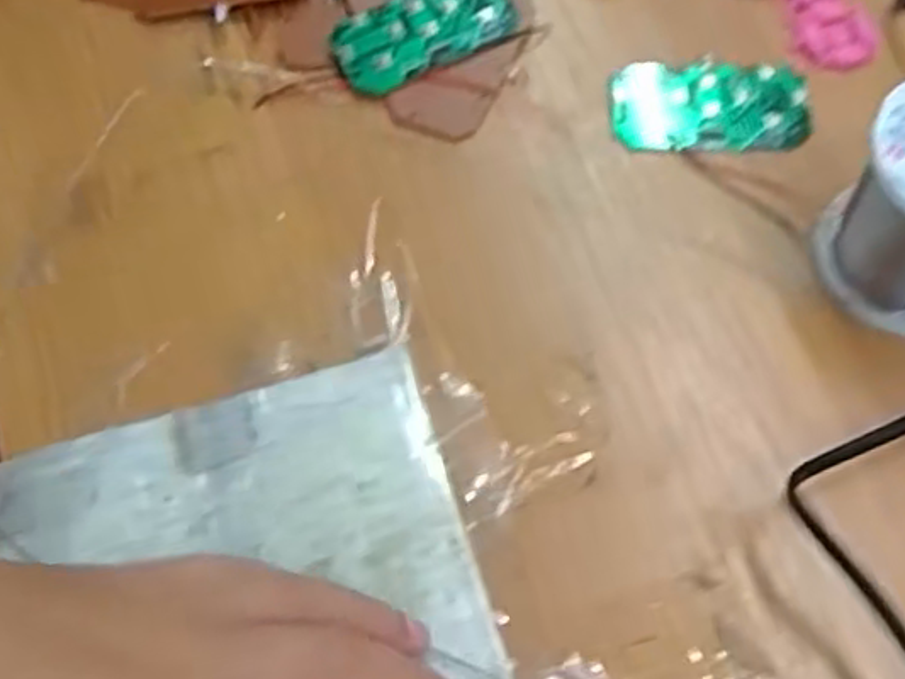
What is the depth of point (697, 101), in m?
0.387
